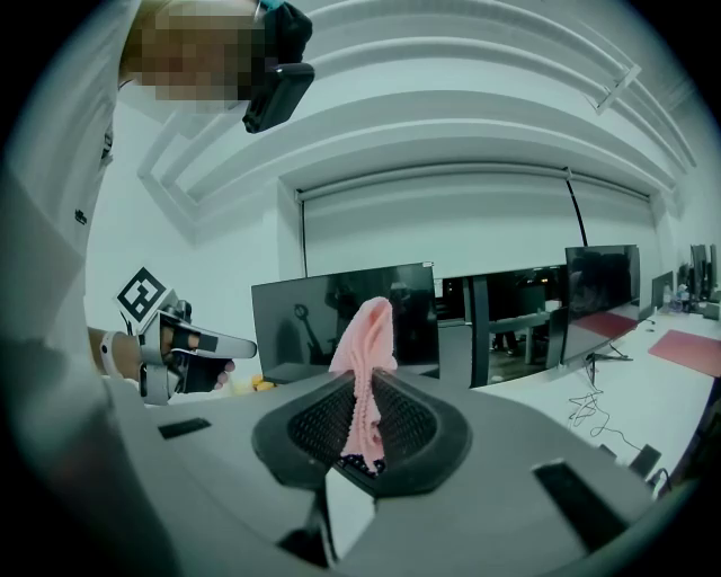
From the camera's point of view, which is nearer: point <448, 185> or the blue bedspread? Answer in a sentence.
I'd need a view that shows the blue bedspread, and this one doesn't.
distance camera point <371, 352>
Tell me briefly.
0.108 m, roughly.
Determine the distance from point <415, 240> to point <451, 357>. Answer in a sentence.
They're about 0.562 m apart.
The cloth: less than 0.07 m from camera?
no
